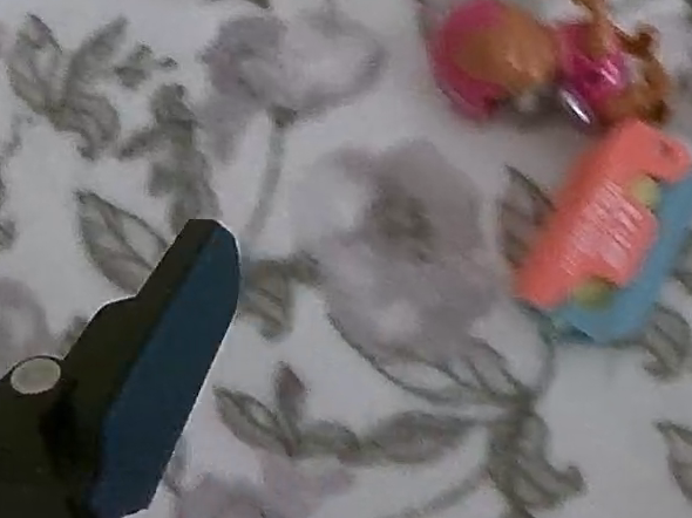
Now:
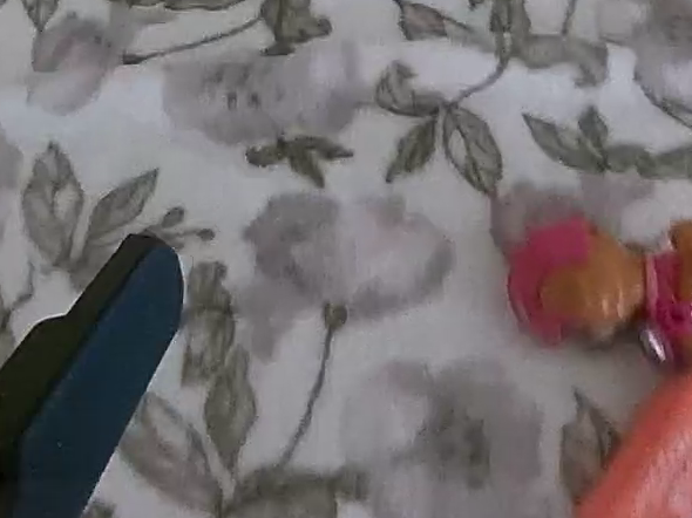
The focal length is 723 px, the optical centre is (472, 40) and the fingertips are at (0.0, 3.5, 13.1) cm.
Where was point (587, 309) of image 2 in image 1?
[501, 73]
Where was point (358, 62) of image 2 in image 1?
out of view
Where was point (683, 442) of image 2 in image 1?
[612, 198]
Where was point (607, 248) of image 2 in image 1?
[519, 23]
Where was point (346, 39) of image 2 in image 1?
out of view
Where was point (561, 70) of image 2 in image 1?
out of view
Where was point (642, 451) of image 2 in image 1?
[573, 209]
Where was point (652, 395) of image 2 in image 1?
[580, 158]
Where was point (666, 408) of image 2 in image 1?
[593, 167]
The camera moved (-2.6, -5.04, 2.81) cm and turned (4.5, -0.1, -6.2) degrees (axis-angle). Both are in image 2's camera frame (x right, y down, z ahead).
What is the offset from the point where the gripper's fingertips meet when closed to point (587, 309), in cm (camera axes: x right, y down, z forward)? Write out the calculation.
Same point in image 1: (501, 73)
Lens distortion: too large to triangulate
Depth ≈ 19.4 cm
Right of the camera ≈ 3.3 cm
Down from the camera ≈ 7.7 cm
Offset = (right, down, depth) - fingertips = (3.3, 7.7, 19.4) - (0.0, 3.5, 13.1) = (3.3, 4.2, 6.3) cm
Would closing now pinch that exact spot? no
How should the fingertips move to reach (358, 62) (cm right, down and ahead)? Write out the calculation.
Same point in image 1: out of view, so can't triangulate
Depth ≈ 26.0 cm
Right of the camera = (x - centre x) * depth / focal length = (358 - 472) * 26.0 / 723 = -4.1 cm
Down from the camera = (y - centre y) * depth / focal length = (62 - 40) * 26.0 / 723 = 0.8 cm
Offset = (right, down, depth) - fingertips = (-4.1, 0.8, 26.0) - (0.0, 3.5, 13.1) = (-4.1, -2.7, 12.9) cm
Would closing now pinch that exact spot? no
